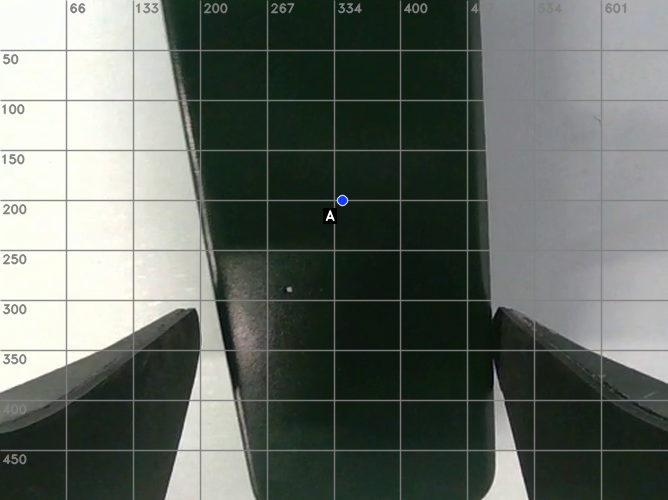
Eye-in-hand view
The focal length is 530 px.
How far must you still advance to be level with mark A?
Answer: 13 mm
